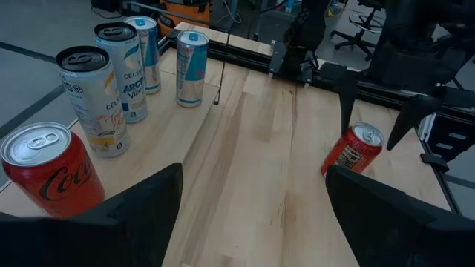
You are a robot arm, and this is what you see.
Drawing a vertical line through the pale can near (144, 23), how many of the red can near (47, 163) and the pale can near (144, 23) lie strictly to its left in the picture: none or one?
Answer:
one
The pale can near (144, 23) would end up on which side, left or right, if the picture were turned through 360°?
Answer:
left
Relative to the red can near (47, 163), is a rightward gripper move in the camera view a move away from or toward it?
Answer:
away from
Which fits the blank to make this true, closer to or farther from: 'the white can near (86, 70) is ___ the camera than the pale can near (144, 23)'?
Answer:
closer to
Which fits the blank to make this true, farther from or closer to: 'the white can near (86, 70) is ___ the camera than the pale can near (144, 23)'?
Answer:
closer to
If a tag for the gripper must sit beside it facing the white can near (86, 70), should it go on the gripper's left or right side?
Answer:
left
